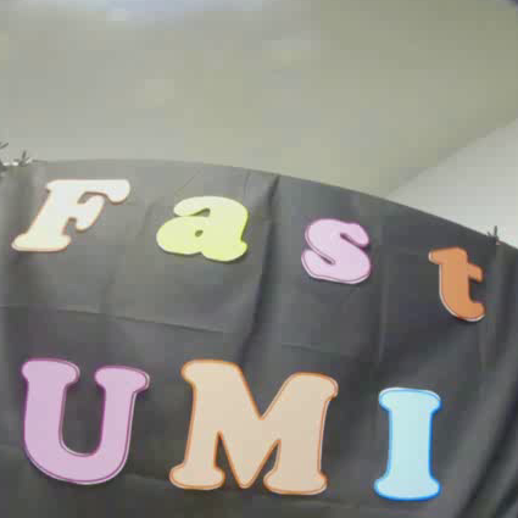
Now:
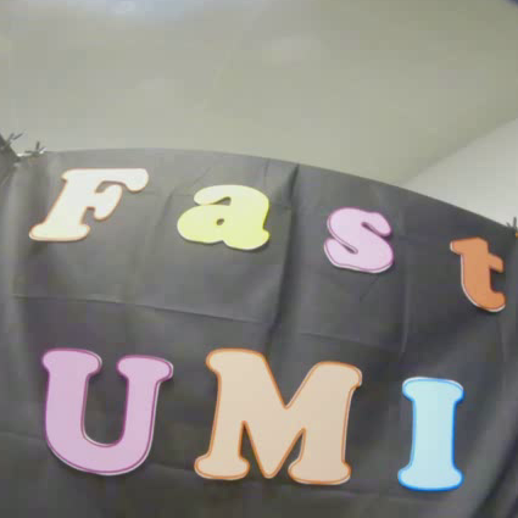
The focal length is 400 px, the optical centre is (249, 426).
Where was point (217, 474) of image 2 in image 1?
[192, 484]
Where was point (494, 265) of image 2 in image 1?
[473, 274]
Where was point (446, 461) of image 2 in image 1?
[424, 470]
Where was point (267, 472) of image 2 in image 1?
[242, 482]
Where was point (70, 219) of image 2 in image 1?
[52, 230]
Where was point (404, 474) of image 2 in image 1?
[380, 484]
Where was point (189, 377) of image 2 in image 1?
[165, 387]
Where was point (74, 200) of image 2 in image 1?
[57, 211]
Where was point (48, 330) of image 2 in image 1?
[28, 340]
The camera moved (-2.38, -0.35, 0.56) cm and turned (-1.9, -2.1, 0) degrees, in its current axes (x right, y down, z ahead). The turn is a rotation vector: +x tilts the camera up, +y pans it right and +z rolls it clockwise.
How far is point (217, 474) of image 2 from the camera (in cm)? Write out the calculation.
Match in image 1: (192, 484)
Lens distortion: too large to triangulate
Depth ≈ 90.0 cm
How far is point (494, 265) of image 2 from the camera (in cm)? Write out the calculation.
Match in image 1: (473, 274)
Lens distortion: too large to triangulate
Depth ≈ 100.8 cm
